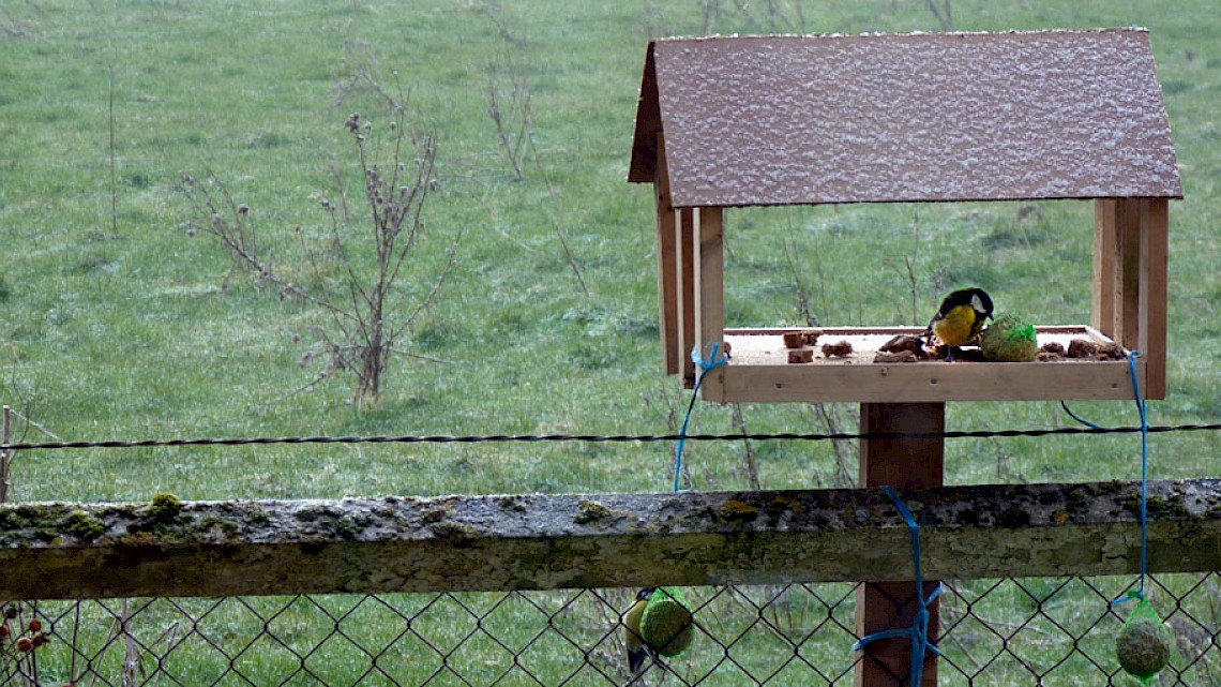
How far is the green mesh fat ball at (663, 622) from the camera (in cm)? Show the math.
Opposite edges: (665, 588), (665, 658)
Physical size ≈ 7.7 cm
Apparent size = 658 - 588 = 70 px
Focal length ≈ 4270 px
Distance from the camera = focal length · physical size / apparent size = 4270 · 7.7 / 70 = 469.7 cm
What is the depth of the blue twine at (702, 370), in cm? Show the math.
Opposite edges: (724, 351), (673, 491)
Physical size ≈ 17.4 cm
Apparent size = √((724 - 673)² + (491 - 351)²) = 149 px
Distance from the camera = focal length · physical size / apparent size = 4270 · 17.4 / 149 = 498.6 cm
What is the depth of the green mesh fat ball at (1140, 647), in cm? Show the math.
Opposite edges: (1146, 598), (1146, 686)
Physical size ≈ 9.9 cm
Apparent size = 686 - 598 = 88 px
Distance from the camera = focal length · physical size / apparent size = 4270 · 9.9 / 88 = 480.4 cm
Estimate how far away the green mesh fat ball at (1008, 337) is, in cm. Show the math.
Opposite edges: (978, 344), (1038, 344)
Physical size ≈ 7.0 cm
Apparent size = 1038 - 978 = 60 px
Distance from the camera = focal length · physical size / apparent size = 4270 · 7.0 / 60 = 498.2 cm
